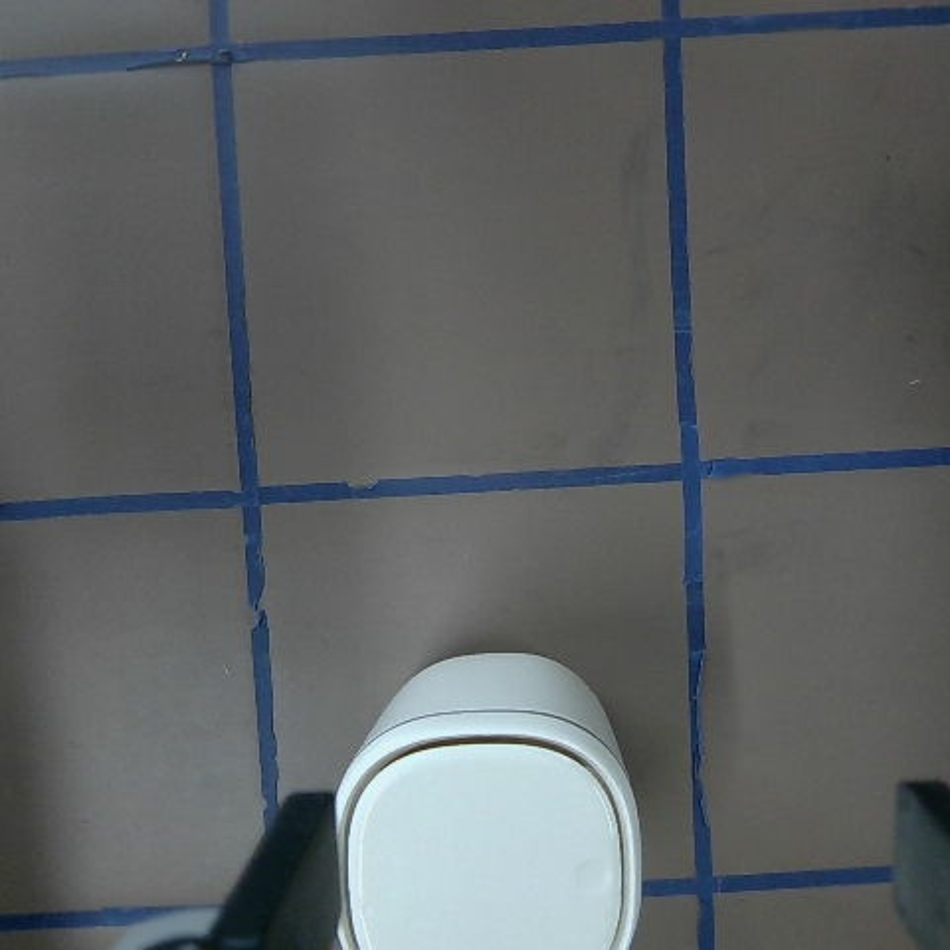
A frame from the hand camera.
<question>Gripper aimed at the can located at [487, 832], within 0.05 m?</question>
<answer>No.</answer>
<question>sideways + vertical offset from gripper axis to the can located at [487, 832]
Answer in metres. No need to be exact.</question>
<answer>0.04 to the left and 0.11 down</answer>
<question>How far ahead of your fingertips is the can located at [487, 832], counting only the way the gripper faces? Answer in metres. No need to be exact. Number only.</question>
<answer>0.21</answer>
